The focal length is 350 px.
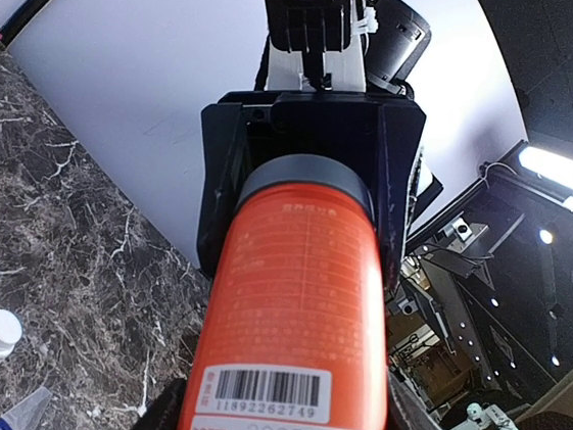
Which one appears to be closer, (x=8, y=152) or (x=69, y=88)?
(x=8, y=152)

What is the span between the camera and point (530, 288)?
383.3 cm

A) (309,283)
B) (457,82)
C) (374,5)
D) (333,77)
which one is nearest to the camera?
(309,283)

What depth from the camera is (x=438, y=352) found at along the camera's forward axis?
14.426ft

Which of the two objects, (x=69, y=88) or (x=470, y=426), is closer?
(x=69, y=88)

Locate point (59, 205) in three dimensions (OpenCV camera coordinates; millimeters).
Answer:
(-324, -12, 430)

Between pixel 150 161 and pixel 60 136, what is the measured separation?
0.692ft

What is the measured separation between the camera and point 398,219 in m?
0.113

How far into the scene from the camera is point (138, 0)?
577 millimetres

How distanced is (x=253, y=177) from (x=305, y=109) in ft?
0.172

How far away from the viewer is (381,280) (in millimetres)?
100

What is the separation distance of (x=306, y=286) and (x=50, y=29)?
31.52 inches

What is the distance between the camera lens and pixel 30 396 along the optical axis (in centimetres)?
20.8

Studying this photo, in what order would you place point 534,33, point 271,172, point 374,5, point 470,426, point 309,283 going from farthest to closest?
point 534,33 > point 470,426 > point 374,5 > point 271,172 > point 309,283

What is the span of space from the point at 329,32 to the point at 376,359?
131 millimetres

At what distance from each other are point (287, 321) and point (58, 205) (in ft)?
1.584

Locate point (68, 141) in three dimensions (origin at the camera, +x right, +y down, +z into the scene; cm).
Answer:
(-40.4, -13.6, 55.6)

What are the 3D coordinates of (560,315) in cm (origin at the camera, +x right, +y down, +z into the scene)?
(338.9, 124.9, 330.4)

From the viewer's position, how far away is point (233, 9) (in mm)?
624

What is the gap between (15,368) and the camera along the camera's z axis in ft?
0.733

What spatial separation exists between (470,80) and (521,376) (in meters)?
5.543

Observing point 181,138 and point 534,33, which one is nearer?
point 181,138

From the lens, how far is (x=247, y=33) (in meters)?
0.648
